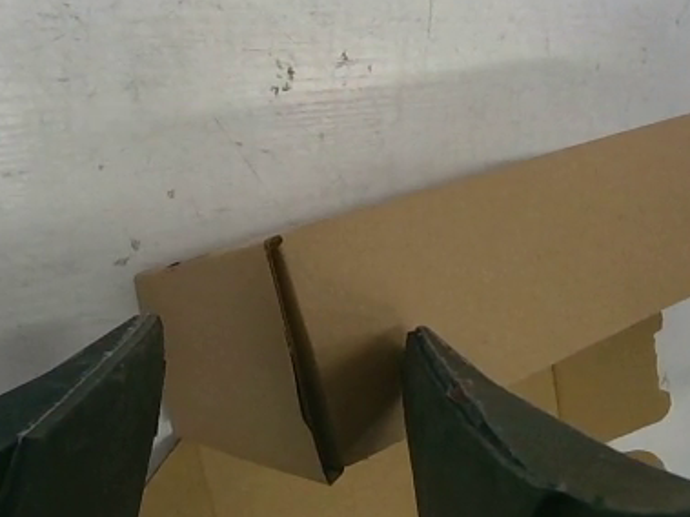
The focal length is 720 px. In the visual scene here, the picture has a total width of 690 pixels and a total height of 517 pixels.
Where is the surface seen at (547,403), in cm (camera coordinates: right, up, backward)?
(8.9, -6.4, -32.0)

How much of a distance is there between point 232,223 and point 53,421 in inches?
5.79

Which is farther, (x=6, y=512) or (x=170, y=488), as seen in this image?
(x=170, y=488)

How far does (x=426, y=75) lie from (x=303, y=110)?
59 millimetres

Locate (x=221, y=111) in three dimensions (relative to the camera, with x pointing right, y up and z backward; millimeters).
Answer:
(-40, 47, -227)

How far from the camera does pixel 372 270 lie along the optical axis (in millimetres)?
153

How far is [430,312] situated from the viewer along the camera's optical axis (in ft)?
0.52

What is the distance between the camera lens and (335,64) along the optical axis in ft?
0.83

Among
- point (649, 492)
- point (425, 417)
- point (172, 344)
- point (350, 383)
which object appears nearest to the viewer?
point (649, 492)

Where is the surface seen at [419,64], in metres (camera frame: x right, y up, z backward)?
(0.028, 0.074, -0.274)

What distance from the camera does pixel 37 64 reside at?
19.4 centimetres

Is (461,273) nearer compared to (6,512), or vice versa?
(6,512)

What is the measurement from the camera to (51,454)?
0.280 ft

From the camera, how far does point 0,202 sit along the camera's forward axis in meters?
0.19

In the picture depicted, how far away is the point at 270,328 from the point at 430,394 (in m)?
0.04

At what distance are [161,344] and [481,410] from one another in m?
0.08

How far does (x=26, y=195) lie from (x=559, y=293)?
5.70 inches

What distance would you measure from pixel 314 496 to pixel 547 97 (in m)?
0.19

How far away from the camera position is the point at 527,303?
174 mm

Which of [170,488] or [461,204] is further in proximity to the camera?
[170,488]

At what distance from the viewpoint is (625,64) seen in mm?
348

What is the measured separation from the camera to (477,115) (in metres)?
0.29

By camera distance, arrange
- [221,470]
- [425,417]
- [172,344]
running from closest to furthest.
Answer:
[425,417]
[172,344]
[221,470]
